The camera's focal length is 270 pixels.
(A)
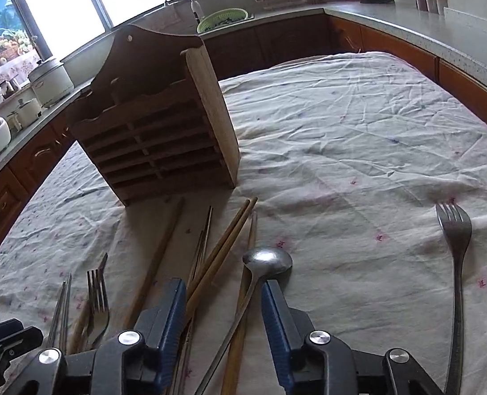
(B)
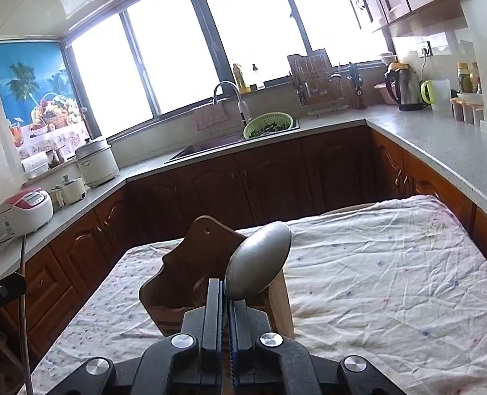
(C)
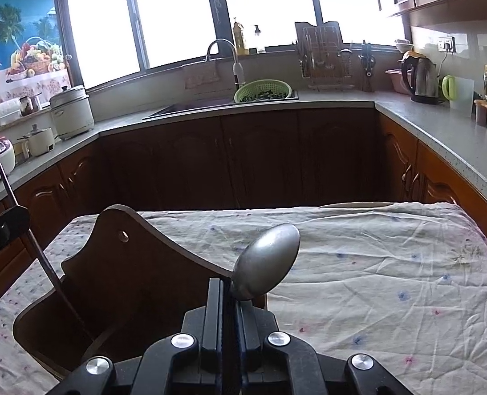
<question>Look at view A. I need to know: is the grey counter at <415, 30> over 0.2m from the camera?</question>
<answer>yes</answer>
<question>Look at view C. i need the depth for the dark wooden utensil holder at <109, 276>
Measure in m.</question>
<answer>The distance between the lens and the dark wooden utensil holder at <109, 276> is 0.140m.</answer>
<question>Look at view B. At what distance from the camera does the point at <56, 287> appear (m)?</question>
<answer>Measured from the camera, the point at <56, 287> is 0.958m away.</answer>
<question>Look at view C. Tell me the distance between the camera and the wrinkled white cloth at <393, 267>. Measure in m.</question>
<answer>The wrinkled white cloth at <393, 267> appears at a camera distance of 0.299m.</answer>
